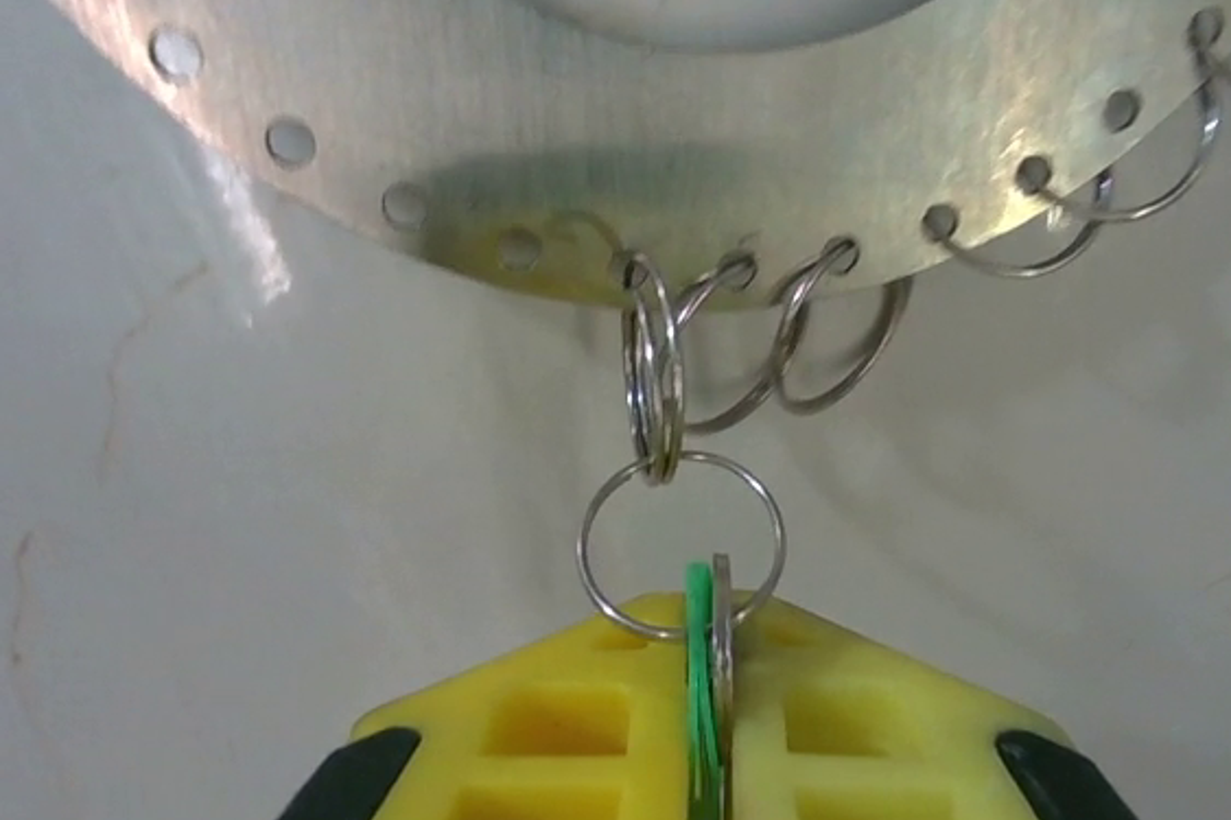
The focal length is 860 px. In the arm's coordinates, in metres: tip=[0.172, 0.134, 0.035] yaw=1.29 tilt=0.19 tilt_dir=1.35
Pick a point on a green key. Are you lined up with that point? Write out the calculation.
Green key: at (700, 643)
Spot straight below the gripper: (674, 503)
Error right in the image ≈ -0.004 m
Error up in the image ≈ 0.017 m, ignoring height (the point only appears below the landing spot because of the viewpoint)
Image right, in the arm's axes = (cos(yaw), sin(yaw)) = (cos(1.29), sin(1.29)) = (0.277, 0.961)
Image up, in the arm's axes = (-sin(yaw), cos(yaw)) = (-0.961, 0.277)
Move = error right · image right + error up · image up = -0.004 · (0.277, 0.961) + 0.017 · (-0.961, 0.277) = (-0.017, 0.001) m
New position = tip + move = (0.172, 0.134) + (-0.017, 0.001) = (0.155, 0.135) m
Distance to move = √((-0.017)² + 0.001²) = 0.017 m
Lined up (within 0.02 m)? 0.017 < 0.02, so yes
